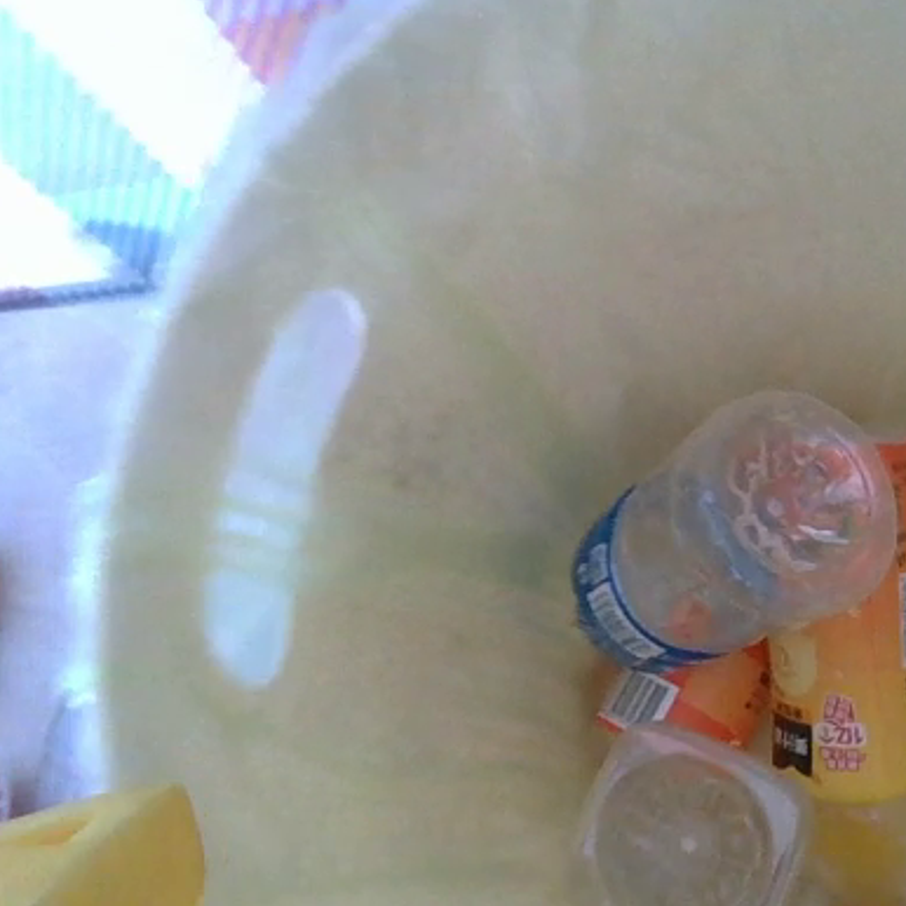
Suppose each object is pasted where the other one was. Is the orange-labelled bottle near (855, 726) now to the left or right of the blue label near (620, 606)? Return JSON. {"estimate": "left"}
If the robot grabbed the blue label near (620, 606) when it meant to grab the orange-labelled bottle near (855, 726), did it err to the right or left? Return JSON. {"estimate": "left"}
